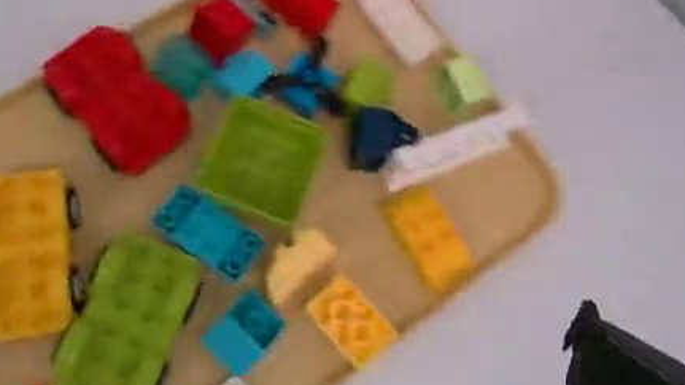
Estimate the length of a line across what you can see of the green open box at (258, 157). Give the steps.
Real span ~ 6.1 cm
Opposite edges: (216, 138), (310, 181)
Apparent span = sqrt((310 - 216)**2 + (181 - 138)**2) = 103 px
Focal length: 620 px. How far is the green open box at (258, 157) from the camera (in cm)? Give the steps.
Distance = focal length * real span / apparent span = 620 * 6.1 / 103 = 36.7 cm
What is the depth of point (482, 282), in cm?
40.0
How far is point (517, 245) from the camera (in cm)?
40.7
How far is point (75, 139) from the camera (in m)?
0.403
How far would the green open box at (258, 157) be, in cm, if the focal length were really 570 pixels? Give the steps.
Distance = focal length * real span / apparent span = 570 * 6.1 / 103 = 33.8 cm
